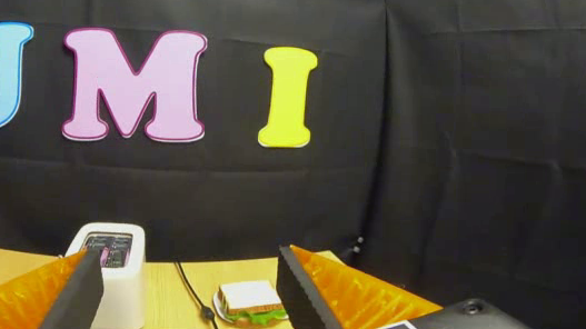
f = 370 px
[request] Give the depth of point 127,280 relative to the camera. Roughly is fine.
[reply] About 49cm.
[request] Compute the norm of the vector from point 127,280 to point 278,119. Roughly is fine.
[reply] About 65cm.
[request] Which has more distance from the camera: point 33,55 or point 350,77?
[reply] Point 350,77.
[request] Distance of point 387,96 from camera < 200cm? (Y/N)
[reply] Y.
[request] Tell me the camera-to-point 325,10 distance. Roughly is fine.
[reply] About 101cm.
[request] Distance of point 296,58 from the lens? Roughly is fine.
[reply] About 99cm.
